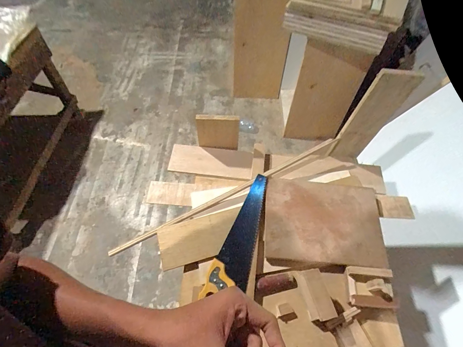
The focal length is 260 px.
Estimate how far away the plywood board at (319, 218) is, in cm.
71.5
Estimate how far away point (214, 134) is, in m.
0.779
